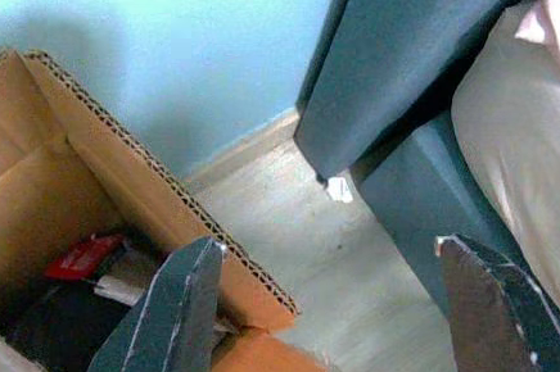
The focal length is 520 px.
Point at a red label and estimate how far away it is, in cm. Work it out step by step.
Position in the image: (81, 261)
Edges: (58, 279), (117, 233)
Span in the image = sqrt((117 - 58)^2 + (279 - 233)^2) = 75 px
True span: about 8.1 cm
Distance = focal length * true span / span in the image = 520 * 8.1 / 75 = 56.2 cm
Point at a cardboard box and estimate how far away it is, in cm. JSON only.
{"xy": [13, 167], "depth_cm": 35.3}
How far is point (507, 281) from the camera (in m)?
0.086
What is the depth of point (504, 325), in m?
0.082
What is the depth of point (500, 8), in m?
0.429
